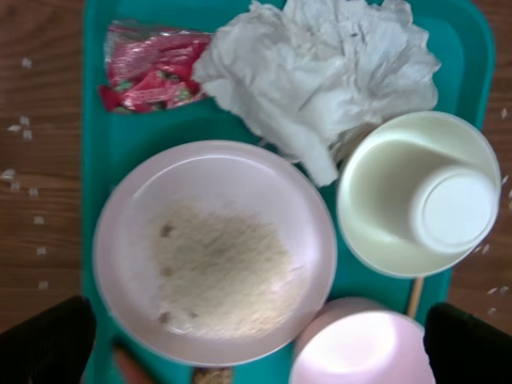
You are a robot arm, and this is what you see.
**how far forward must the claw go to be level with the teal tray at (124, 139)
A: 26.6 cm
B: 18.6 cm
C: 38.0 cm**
B

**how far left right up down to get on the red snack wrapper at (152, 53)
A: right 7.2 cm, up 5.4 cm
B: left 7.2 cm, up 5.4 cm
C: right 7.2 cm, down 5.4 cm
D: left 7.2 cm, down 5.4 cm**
B

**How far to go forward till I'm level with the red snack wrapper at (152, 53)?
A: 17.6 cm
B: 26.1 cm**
A

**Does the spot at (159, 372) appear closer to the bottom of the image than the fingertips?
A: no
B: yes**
B

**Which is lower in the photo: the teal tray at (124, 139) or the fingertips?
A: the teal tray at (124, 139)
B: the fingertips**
B

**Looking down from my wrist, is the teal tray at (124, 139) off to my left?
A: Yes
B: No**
A

